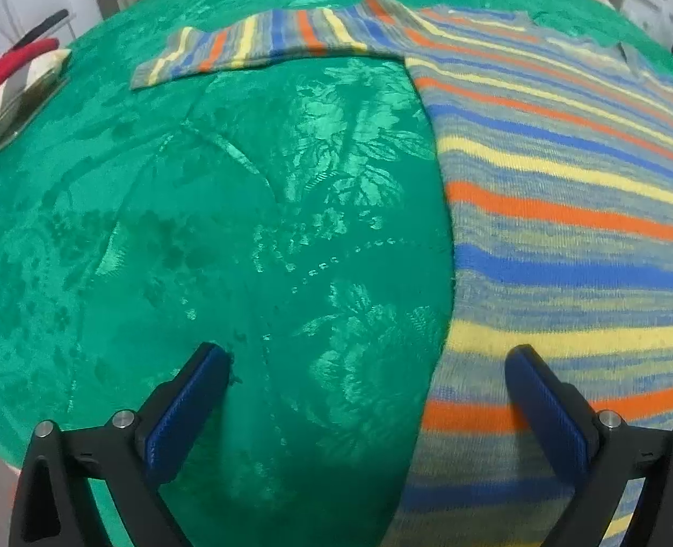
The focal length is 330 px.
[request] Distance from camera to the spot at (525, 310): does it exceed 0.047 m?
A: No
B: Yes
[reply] B
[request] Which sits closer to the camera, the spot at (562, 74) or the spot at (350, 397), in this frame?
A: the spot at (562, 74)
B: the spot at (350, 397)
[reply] B
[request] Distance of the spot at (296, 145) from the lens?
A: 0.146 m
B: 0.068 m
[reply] A
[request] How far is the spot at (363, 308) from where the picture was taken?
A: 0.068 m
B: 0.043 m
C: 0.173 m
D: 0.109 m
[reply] D
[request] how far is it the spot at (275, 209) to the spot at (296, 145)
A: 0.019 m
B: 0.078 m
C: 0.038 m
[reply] C
